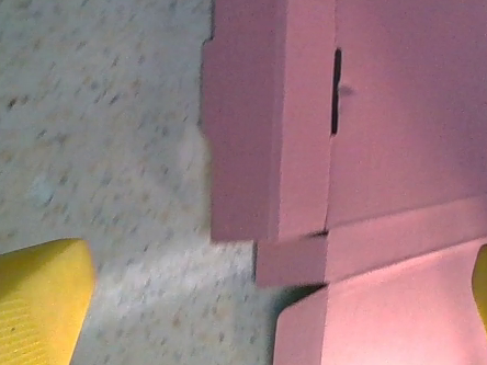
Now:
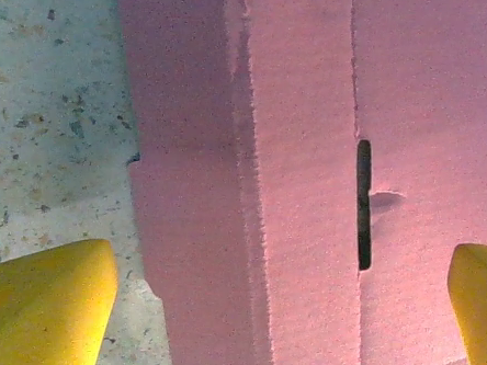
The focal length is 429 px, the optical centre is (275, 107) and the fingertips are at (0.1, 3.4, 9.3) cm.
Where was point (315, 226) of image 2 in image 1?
[310, 98]
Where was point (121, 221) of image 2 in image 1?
[187, 79]
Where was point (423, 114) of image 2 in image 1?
[368, 40]
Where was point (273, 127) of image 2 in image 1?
[296, 29]
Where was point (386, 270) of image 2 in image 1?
[345, 138]
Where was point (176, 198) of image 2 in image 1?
[228, 67]
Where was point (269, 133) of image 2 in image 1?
[293, 31]
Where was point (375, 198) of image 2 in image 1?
[342, 88]
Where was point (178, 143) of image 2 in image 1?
[238, 29]
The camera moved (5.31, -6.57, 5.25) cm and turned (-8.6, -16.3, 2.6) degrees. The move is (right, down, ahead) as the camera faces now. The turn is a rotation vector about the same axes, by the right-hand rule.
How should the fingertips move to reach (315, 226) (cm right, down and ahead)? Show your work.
Match in image 1: (310, 98)
Lens distortion: small
Without the rotation = (310, 98) rotated by (8.6, 16.3, -2.6) degrees = (439, 25)
Shift in y = 25 - 226 = -201 px
Pixels from centre = 25 - 107 = -82 px
Depth = (focal length * move down - pixels from centre * move ahead) / shift = (429 * (-6.57) - (-82) * 5.25) / (-201) = (-2818.53 - (-430.5)) / (-201) = -2388.03 / (-201) = 11.9 cm
Right of the camera = (x - centre x) * depth / focal length = (315 - 275) * 11.9 / 429 = 1.1 cm
Down from the camera = (y - centre y) * depth / focal length = (226 - 107) * 11.9 / 429 = 3.3 cm
Offset = (right, down, depth) - fingertips = (1.1, 3.3, 11.9) - (0.1, 3.4, 9.3) = (1.0, -0.1, 2.6) cm
Between the fingers? no
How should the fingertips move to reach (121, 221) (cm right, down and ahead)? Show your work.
Match in image 1: (187, 79)
Lens distortion: small
Without the rotation = (187, 79) rotated by (8.6, 16.3, -2.6) degrees = (307, 15)
Shift in y = 15 - 221 = -206 px
Pixels from centre = 15 - 107 = -92 px
Depth = (focal length * move down - pixels from centre * move ahead) / shift = (429 * (-6.57) - (-92) * 5.25) / (-206) = (-2818.53 - (-483)) / (-206) = -2335.53 / (-206) = 11.3 cm
Right of the camera = (x - centre x) * depth / focal length = (121 - 275) * 11.3 / 429 = -4.1 cm
Down from the camera = (y - centre y) * depth / focal length = (221 - 107) * 11.3 / 429 = 3.0 cm
Offset = (right, down, depth) - fingertips = (-4.1, 3.0, 11.3) - (0.1, 3.4, 9.3) = (-4.2, -0.4, 2.0) cm
Between the fingers? no
